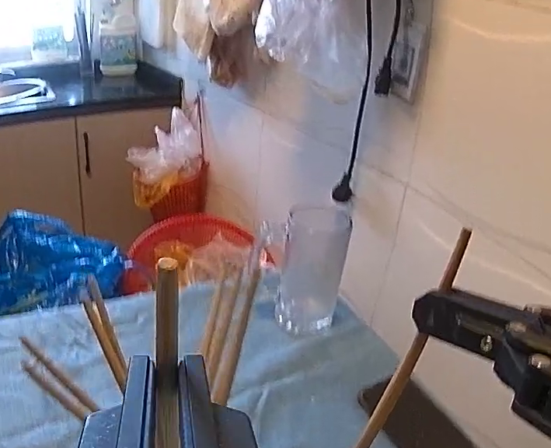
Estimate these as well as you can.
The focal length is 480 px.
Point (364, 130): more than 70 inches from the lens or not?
no
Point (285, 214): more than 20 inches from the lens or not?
yes
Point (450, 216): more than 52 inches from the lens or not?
no
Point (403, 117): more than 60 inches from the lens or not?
no
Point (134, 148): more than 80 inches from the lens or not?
no
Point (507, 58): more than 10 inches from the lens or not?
yes
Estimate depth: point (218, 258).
40.9 inches or so.
